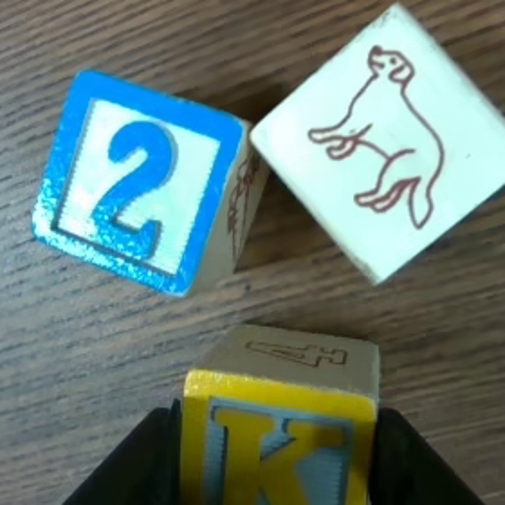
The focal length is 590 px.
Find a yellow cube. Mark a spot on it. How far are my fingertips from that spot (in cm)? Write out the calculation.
Where the fingertips would meet: pixel (274, 437), depth ~ 9.5 cm
Yellow cube: pixel (278, 412), depth ~ 8.7 cm
Forward = object depth - fingertip depth = 8.7 - 9.5 = -0.8 cm
Right of the fingertips ~ 0.1 cm
Down from the fingertips ~ -0.7 cm
Distance = sqrt(forward**2 + right**2 + down**2) = sqrt((-0.8)**2 + 0.1**2 + (-0.7)**2) = 1.1 cm
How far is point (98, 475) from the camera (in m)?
0.069
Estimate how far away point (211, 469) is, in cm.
8.9
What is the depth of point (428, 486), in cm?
6.7
